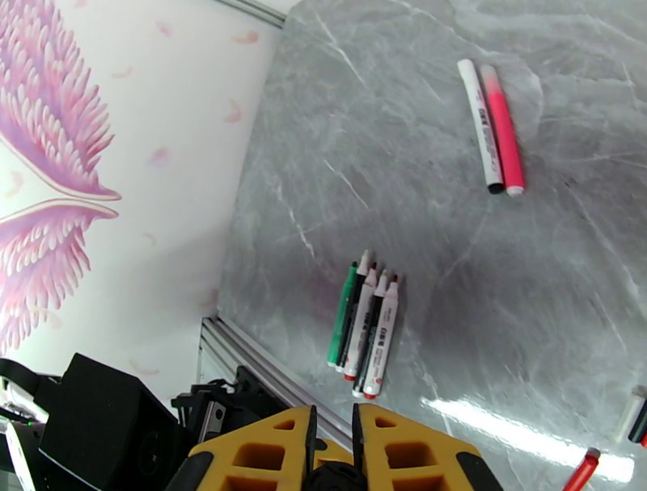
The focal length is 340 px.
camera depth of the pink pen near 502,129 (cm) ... 25.3
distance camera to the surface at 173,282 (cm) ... 66.8
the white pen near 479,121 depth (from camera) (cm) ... 26.9
